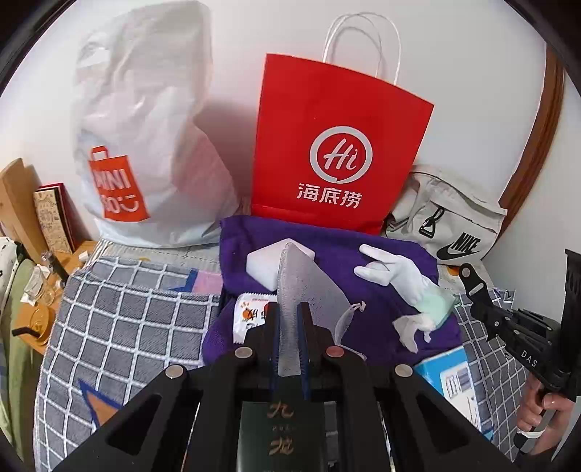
Tell me the distance from the camera to pixel x=462, y=198.
A. 16.1 centimetres B. 31.5 centimetres
B.
Depth reading at pixel x=193, y=263?
A. 219.0 centimetres B. 58.3 centimetres C. 30.1 centimetres D. 113.0 centimetres
C.
Judging from the image, how far is pixel x=328, y=188 from pixel x=462, y=198?
A. 96.0 centimetres B. 50.9 centimetres C. 27.0 centimetres
C.
Pick the farther one: pixel x=171, y=279 or pixel x=317, y=83.
A. pixel x=171, y=279 B. pixel x=317, y=83
A.
how far is pixel x=171, y=279 from pixel x=449, y=338 in real life
A. 73.9 centimetres B. 134.9 centimetres C. 40.5 centimetres D. 246.3 centimetres
C.
Taking 20 centimetres as the threshold, is pixel x=328, y=188 beyond it from the camera?
A. No B. Yes
B.
What's the camera's distance to pixel x=435, y=191?
A. 10.5 centimetres B. 18.3 centimetres C. 6.1 centimetres D. 31.9 centimetres
D.
